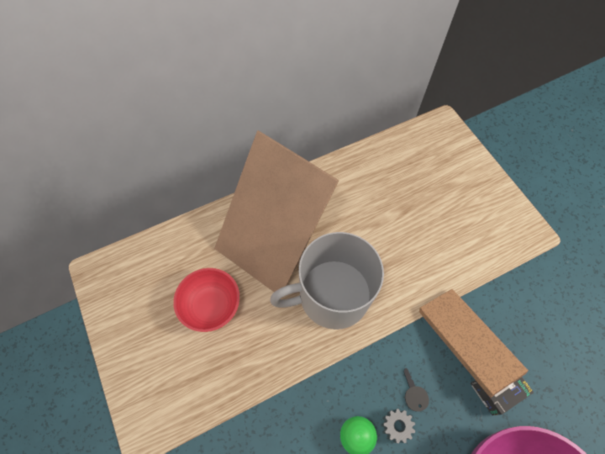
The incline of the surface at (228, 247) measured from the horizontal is 51°.
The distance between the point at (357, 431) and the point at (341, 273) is 191 mm.
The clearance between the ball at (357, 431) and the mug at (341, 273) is 101 mm.
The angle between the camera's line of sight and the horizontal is 64°.
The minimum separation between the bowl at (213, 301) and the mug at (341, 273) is 42 mm.
